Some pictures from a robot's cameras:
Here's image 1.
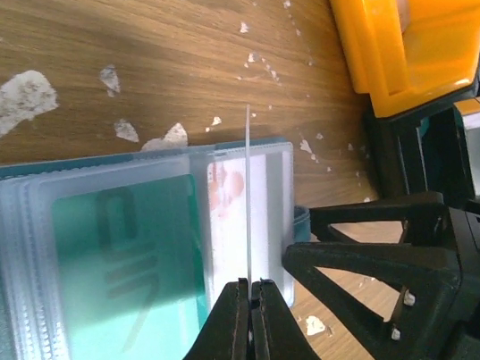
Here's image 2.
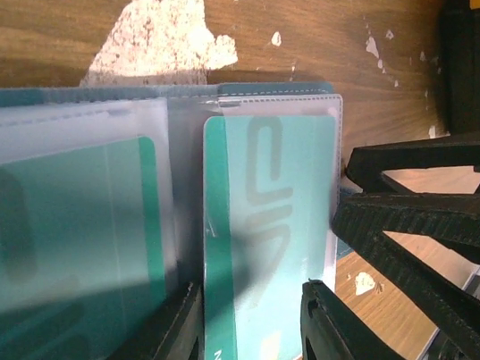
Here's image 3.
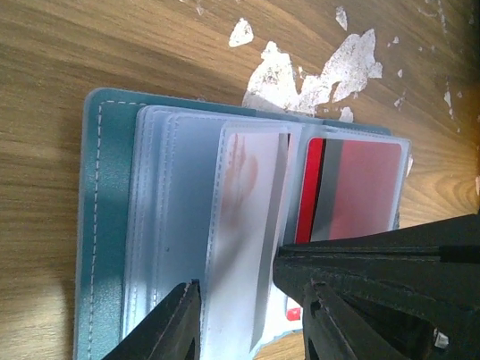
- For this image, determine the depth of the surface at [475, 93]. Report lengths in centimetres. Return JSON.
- {"estimate_cm": 25.9}
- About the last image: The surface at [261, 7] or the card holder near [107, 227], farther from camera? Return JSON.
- {"estimate": "surface at [261, 7]"}
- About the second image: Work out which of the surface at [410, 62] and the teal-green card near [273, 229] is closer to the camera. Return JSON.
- {"estimate": "teal-green card near [273, 229]"}
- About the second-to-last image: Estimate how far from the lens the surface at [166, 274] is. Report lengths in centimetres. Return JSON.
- {"estimate_cm": 8.3}
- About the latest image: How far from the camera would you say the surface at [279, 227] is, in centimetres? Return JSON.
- {"estimate_cm": 13.9}
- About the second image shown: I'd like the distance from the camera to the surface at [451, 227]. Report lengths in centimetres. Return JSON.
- {"estimate_cm": 9.9}
